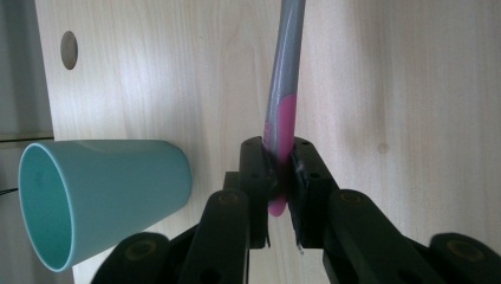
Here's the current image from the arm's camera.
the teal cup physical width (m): 0.075
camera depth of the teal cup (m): 0.162
